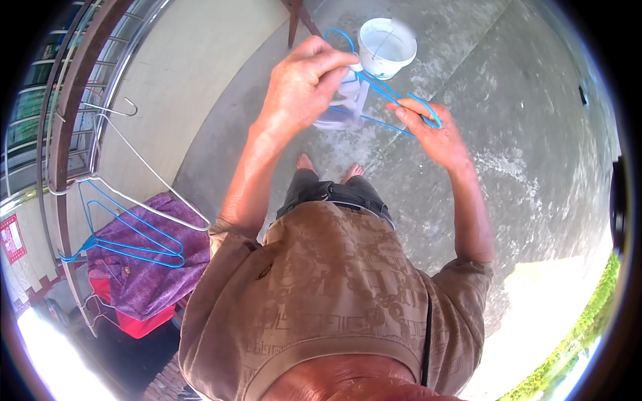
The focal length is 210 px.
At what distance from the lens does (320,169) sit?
1.31 metres

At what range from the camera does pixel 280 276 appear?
21.6 cm

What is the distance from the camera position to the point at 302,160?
1297 mm

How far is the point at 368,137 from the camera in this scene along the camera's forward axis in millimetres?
1218

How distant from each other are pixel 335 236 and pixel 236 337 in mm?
174

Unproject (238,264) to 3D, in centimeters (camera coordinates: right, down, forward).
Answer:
(-10.1, 7.7, 25.8)

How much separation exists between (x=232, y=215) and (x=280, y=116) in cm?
16.7

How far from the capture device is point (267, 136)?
219 millimetres

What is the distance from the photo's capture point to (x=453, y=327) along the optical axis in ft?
0.57

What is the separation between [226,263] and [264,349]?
134mm

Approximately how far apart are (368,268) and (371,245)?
0.06 m

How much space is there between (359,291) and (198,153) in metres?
1.65

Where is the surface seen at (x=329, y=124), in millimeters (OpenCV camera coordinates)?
(40, -204, 476)

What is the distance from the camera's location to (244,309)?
0.614 ft

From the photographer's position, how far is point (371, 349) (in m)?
0.13

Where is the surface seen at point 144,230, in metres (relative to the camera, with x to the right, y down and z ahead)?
(-0.740, 0.102, 0.671)

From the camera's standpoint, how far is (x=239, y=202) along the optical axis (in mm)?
282
